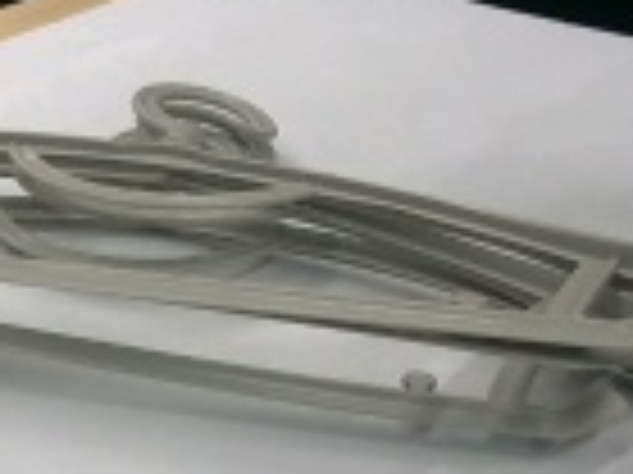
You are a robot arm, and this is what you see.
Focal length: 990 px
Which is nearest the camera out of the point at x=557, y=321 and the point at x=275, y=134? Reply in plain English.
The point at x=557, y=321 is closest.

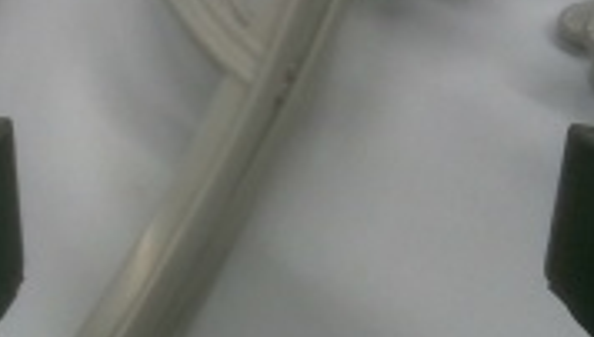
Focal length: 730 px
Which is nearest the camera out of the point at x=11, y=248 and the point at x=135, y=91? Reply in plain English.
The point at x=11, y=248 is closest.

